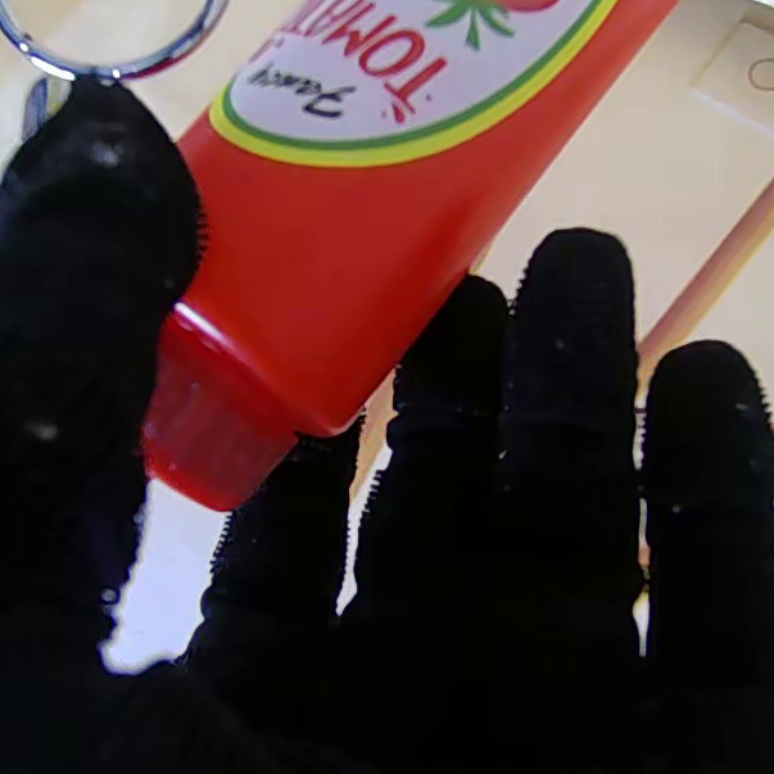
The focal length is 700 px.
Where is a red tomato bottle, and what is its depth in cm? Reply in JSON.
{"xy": [385, 129], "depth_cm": 11.2}
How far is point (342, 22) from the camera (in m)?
0.117
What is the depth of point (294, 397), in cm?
10.3
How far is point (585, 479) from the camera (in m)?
0.109
